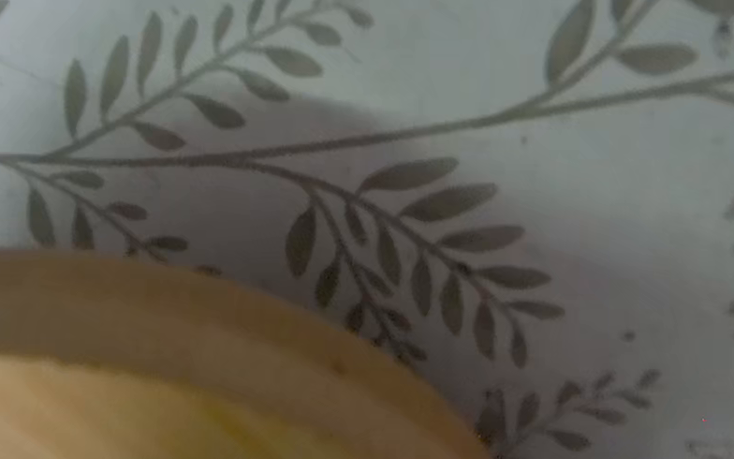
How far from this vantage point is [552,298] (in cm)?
8.6

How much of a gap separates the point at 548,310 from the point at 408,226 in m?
0.022

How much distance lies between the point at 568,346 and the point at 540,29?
0.040 m

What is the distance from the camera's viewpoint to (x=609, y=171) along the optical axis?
0.258ft

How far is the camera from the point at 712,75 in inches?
2.85

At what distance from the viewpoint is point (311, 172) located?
8.7cm

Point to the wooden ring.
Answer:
[45,428]

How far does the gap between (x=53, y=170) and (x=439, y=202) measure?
5.8 centimetres

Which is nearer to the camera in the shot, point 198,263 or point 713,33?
point 713,33

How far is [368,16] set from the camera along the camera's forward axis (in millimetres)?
78

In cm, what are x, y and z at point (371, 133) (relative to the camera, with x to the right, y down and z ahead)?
(0.0, -1.2, 8.3)

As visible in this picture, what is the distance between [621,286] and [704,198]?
0.015 meters

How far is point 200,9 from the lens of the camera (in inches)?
3.23

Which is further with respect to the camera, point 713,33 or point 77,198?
point 77,198

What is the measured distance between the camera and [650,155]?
7.7cm

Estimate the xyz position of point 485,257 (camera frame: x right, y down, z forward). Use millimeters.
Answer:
(16, 3, 86)

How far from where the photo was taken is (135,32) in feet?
0.278
